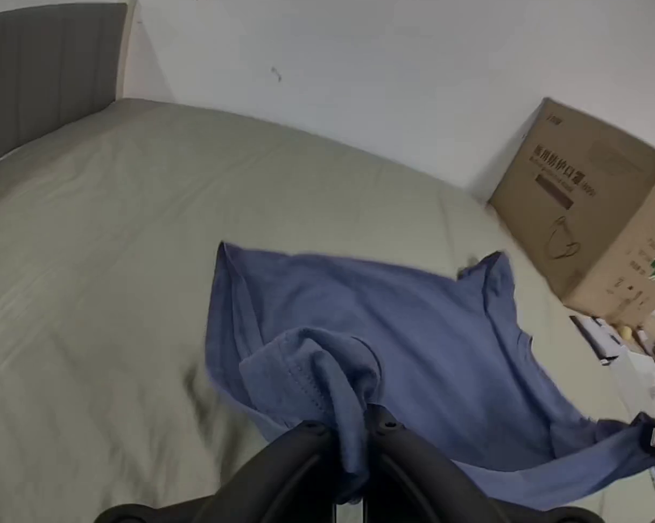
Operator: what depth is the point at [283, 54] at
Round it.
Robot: It's 84 cm away.
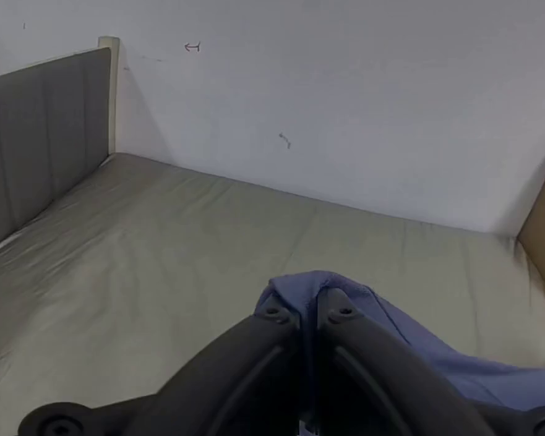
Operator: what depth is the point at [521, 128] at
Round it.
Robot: It's 90 cm away.
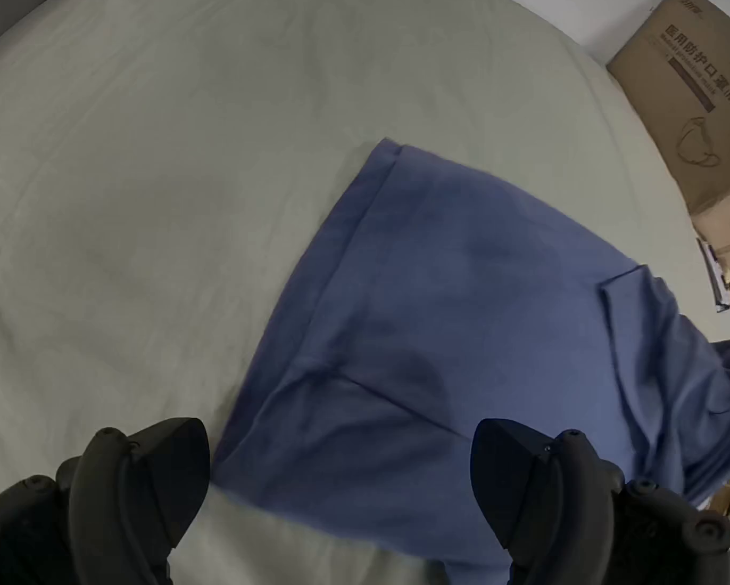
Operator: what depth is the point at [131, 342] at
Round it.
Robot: It's 9 cm away.
